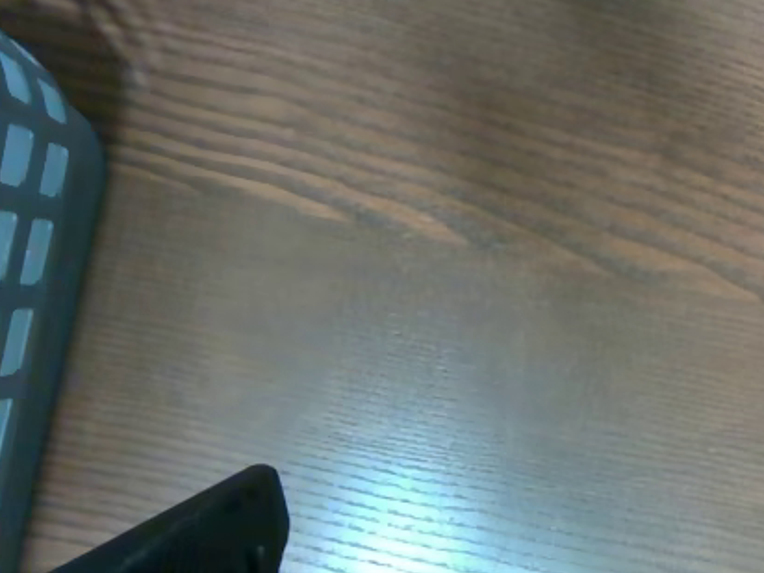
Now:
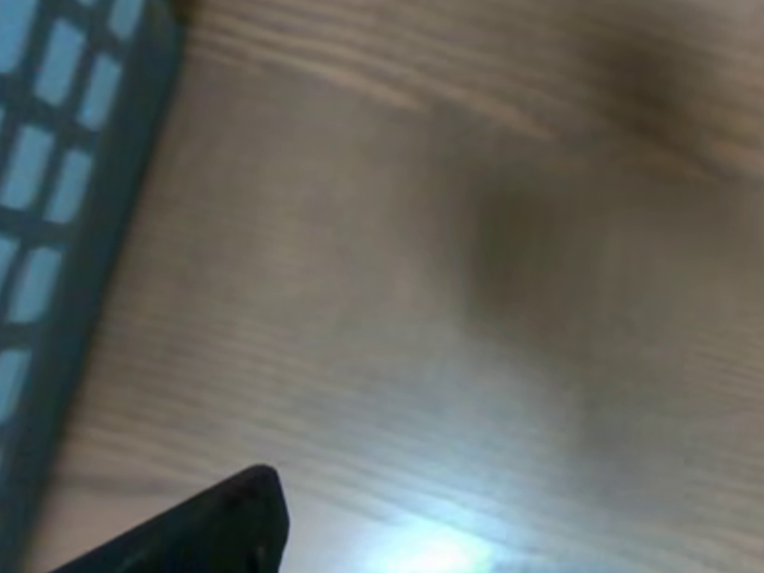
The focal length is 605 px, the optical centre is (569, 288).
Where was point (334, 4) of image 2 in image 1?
[254, 119]
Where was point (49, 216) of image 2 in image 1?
out of view
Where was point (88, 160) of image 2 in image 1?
[30, 311]
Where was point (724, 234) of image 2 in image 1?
[620, 324]
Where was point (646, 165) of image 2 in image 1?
[550, 264]
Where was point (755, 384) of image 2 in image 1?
[646, 453]
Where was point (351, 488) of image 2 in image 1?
[298, 562]
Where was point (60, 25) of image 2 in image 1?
out of view
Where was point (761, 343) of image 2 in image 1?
[651, 418]
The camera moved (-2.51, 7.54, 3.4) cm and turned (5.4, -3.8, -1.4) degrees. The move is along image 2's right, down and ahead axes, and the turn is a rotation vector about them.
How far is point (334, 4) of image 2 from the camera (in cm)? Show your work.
In image 1: (254, 119)
Lens distortion: small
With the camera's turn undone = (254, 119) rotated by (-5.4, 3.8, 1.4) degrees = (313, 177)
Disparity in y = 177 - 4 = 173 px
Pixels from centre = 177 - 288 = -111 px
Depth = (focal length × move down - pixels from centre × move ahead) / disparity = (605 × 7.54 - (-111) × 3.4) / 173 = (4561.7 - (-377.4)) / 173 = 4939.1 / 173 = 28.5 cm
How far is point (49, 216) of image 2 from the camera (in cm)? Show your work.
In image 1: out of view, so can't triangulate
Estimated depth ≈ 20.5 cm
